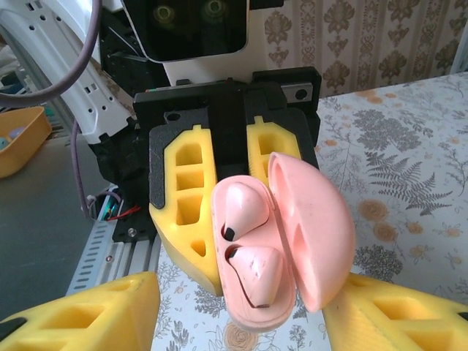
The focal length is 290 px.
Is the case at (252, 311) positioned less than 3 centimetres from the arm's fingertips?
Yes

